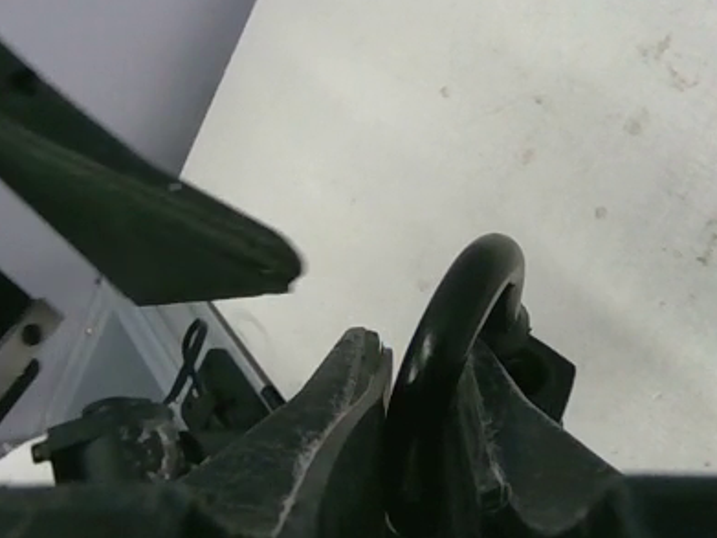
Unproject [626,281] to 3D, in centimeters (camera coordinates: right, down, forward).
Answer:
(13.6, 0.6, 39.4)

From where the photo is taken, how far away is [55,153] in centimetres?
18.8

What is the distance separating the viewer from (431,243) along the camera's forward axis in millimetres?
489

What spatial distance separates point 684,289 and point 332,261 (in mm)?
252

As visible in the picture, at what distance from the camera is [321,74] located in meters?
0.577

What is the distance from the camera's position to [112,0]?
62.8 centimetres

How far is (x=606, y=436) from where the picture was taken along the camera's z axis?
396 mm

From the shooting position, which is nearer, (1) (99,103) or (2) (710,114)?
(2) (710,114)

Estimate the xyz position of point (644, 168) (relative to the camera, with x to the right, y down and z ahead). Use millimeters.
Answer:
(145, -51, 390)

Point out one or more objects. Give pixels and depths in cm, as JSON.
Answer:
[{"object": "shackle", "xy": [466, 276], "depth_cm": 11.6}]

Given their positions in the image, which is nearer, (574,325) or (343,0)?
(574,325)

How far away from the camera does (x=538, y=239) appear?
43.4 cm

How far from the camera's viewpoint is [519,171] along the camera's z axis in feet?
1.462

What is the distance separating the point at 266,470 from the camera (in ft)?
0.268

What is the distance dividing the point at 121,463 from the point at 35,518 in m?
0.473

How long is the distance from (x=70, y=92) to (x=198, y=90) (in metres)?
0.109

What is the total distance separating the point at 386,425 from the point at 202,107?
65.4cm

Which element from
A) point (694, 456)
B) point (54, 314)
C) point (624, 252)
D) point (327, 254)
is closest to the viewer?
point (54, 314)
